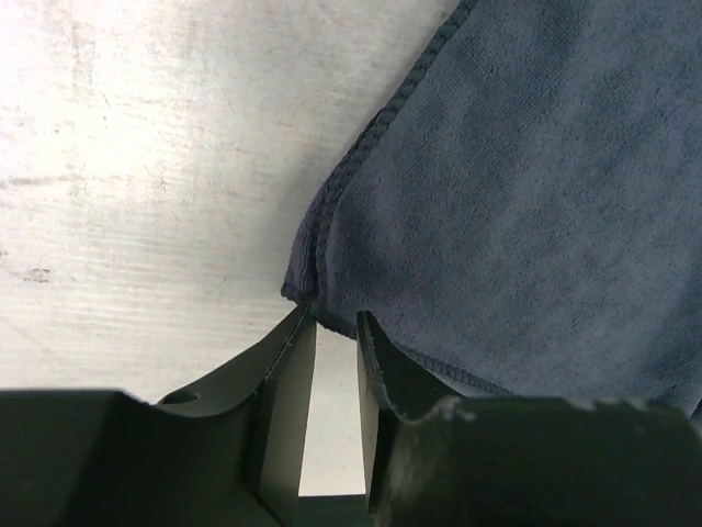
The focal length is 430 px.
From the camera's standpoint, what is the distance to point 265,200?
0.483ft

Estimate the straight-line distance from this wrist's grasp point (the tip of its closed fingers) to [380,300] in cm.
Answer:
2.4

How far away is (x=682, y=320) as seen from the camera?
0.20 meters

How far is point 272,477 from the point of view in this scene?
0.244 ft

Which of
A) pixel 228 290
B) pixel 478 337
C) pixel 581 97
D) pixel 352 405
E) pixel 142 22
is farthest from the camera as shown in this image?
pixel 352 405

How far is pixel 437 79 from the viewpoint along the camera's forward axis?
5.07 inches

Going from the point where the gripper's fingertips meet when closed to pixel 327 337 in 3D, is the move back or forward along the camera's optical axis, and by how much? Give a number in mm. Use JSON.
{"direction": "forward", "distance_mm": 35}

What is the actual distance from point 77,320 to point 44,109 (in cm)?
7.6

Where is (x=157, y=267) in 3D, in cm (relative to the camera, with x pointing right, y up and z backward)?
(-6.9, 0.0, -15.4)

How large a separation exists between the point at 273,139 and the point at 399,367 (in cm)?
8.4

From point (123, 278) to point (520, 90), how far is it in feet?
0.48

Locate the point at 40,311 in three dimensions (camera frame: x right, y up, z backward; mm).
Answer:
(-112, -16, -155)

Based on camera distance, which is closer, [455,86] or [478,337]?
[455,86]

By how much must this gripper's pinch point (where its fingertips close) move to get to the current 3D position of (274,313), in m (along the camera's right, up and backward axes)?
(-0.025, -0.001, -0.024)

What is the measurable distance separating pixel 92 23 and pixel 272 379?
0.10m

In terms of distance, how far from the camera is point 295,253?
0.502 ft

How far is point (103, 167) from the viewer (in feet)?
0.44

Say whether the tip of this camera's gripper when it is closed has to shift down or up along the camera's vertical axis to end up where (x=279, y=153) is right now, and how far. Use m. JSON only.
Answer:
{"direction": "up", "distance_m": 0.054}

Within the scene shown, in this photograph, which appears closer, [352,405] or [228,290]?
[228,290]

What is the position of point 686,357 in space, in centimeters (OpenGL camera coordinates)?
(16.8, -4.4, -21.3)

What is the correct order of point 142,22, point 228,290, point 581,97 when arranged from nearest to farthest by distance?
point 142,22
point 581,97
point 228,290

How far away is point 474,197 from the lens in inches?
5.96

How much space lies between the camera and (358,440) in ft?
0.74

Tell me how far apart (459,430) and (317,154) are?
0.401 ft

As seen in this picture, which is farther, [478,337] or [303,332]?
[478,337]

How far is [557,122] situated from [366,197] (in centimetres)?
6.7

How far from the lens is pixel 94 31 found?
11.4 cm
